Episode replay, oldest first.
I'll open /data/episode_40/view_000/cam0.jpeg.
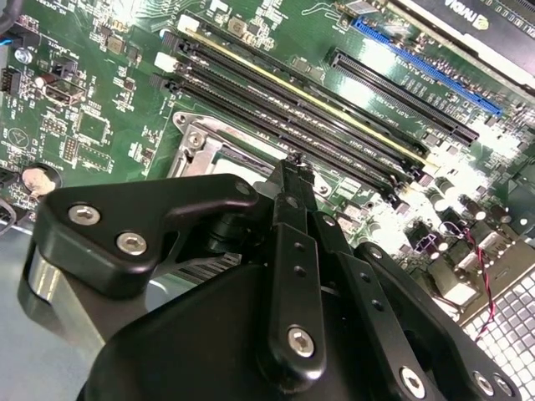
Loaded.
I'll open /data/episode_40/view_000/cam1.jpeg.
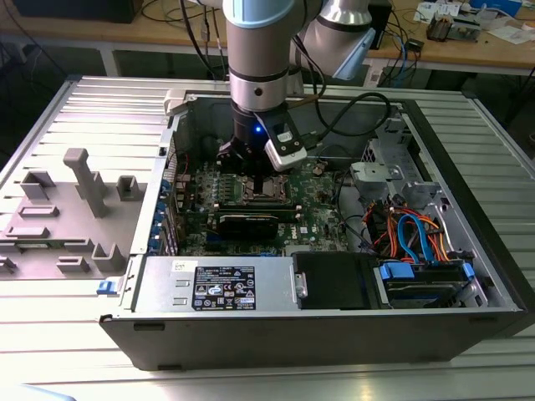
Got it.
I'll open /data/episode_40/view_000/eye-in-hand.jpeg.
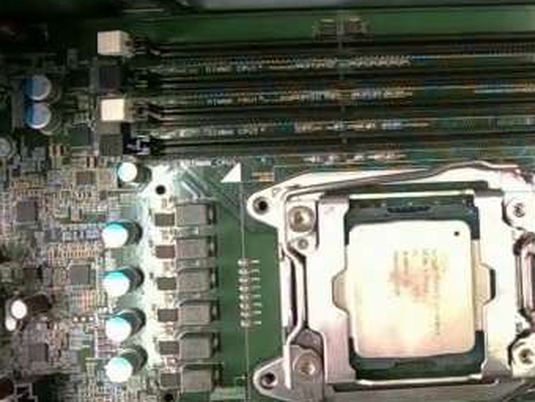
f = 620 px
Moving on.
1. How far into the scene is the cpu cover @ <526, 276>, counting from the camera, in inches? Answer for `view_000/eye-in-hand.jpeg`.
7.4 in.
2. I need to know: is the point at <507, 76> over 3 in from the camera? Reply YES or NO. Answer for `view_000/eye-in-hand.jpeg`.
YES.
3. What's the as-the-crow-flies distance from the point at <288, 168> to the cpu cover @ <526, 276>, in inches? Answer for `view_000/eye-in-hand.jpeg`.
3.3 in.
